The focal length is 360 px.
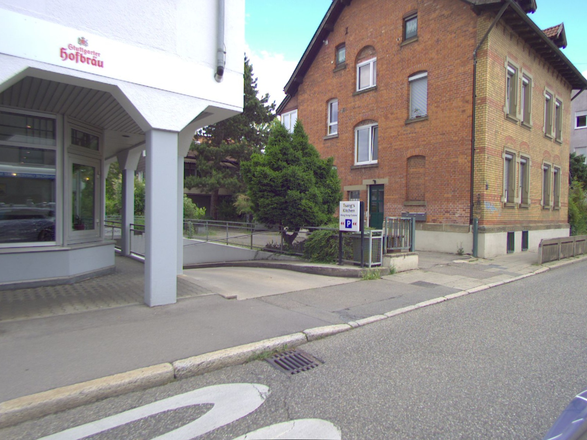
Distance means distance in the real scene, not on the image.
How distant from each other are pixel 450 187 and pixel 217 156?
65.5ft

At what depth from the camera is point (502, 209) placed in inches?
542

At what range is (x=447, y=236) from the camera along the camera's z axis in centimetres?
1388

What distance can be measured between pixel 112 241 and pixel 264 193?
4633 mm

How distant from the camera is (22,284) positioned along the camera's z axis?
6402 millimetres

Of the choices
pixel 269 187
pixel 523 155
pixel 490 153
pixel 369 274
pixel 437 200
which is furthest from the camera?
pixel 523 155

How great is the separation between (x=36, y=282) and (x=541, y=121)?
63.9 ft

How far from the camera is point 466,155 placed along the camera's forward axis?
43.8ft

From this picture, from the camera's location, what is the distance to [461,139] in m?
13.5

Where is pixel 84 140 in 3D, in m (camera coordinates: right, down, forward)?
(-5.00, -1.83, 8.73)

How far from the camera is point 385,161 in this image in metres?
16.1

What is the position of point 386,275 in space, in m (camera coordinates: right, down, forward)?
(2.25, 1.30, 8.79)

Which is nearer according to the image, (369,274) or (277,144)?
(369,274)

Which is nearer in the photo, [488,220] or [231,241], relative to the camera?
[488,220]

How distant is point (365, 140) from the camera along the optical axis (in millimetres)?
18586

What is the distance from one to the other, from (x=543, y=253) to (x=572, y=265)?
1506 millimetres

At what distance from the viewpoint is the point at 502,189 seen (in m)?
13.7

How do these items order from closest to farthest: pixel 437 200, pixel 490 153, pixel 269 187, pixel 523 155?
pixel 269 187 < pixel 490 153 < pixel 437 200 < pixel 523 155

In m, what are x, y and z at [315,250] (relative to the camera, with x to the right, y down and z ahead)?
(0.64, 0.84, 10.53)

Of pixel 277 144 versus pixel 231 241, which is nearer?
pixel 277 144

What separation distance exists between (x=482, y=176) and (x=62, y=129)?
41.4ft

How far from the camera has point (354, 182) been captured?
683 inches

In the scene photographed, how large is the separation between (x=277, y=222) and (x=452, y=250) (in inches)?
263
